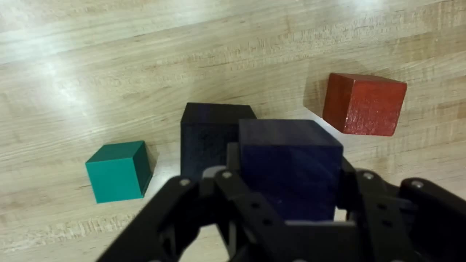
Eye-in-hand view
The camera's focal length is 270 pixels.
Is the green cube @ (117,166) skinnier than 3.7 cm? nope
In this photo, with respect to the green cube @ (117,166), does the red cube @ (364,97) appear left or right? right
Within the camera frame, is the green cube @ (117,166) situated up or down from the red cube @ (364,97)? down
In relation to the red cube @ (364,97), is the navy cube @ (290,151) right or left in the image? left
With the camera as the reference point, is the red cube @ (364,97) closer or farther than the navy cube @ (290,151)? farther
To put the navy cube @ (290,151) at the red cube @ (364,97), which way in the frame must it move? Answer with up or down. up
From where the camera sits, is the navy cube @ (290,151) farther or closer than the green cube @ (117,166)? closer
